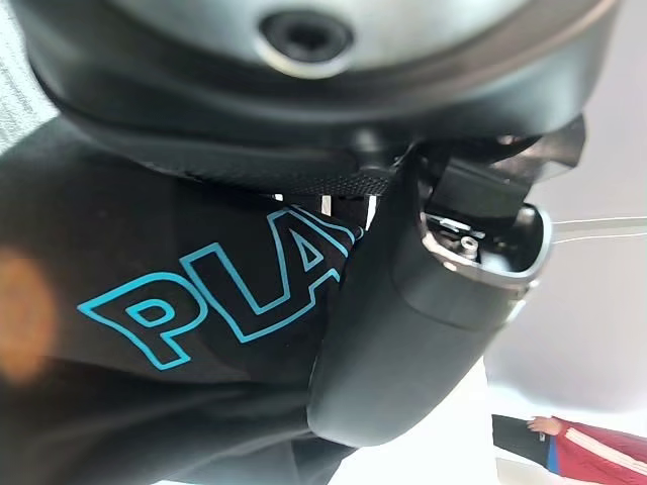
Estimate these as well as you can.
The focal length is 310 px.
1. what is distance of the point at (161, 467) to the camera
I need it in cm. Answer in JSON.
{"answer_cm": 8.9}
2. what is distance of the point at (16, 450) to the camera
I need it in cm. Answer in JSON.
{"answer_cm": 7.4}
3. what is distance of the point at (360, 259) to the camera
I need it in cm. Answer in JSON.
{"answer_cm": 6.8}
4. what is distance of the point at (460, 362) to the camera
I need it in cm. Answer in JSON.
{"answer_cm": 6.4}
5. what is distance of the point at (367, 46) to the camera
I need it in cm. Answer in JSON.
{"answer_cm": 4.4}
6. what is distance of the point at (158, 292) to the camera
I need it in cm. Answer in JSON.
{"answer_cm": 7.9}
